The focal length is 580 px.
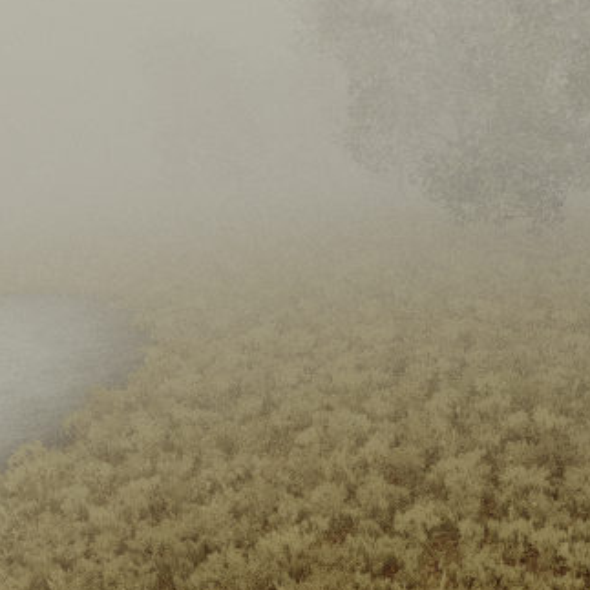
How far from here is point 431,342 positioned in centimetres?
1369

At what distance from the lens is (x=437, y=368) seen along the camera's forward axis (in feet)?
40.1

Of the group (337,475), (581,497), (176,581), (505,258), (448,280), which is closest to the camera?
(176,581)

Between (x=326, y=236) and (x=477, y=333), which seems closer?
(x=477, y=333)

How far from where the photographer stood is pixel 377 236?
2634 cm

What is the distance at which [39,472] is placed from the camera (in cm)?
892

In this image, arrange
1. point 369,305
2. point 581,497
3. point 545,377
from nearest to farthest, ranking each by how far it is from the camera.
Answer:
point 581,497
point 545,377
point 369,305

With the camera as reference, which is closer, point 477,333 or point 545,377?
point 545,377

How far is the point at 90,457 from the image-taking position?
391 inches

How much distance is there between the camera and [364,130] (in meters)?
28.3

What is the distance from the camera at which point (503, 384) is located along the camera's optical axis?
10132 millimetres

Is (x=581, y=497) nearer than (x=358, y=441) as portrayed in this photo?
Yes

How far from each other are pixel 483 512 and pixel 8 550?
6202 millimetres

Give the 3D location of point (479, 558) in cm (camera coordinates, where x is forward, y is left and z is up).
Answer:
(573, -198, -284)

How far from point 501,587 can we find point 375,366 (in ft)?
21.9

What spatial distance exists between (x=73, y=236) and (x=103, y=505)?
29.2 meters

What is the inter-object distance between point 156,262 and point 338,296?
38.2 ft

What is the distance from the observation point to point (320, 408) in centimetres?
1100

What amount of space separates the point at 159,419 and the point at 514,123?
63.9 ft

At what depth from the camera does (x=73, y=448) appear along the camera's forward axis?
10.1 metres

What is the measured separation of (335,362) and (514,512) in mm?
6223
